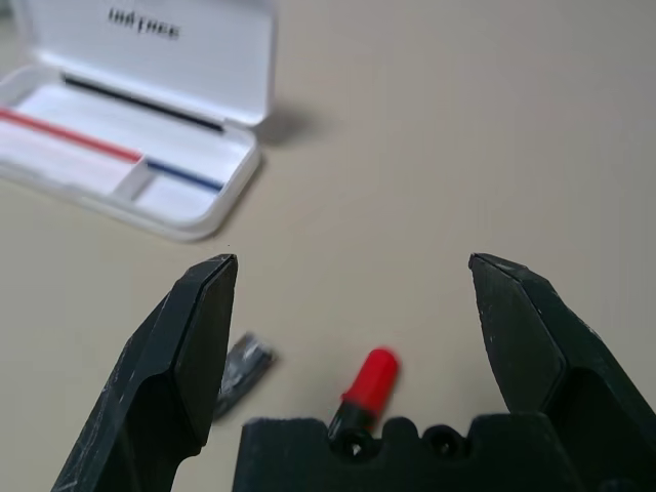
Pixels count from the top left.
- the spot at pixel column 368, row 289 depth from viewpoint: 9.0 in
- sensor-to-spot at pixel column 107, row 123 distance: 11.2 in
- range offset the spot at pixel column 443, row 236 behind the spot at pixel column 327, row 364: 1.8 in
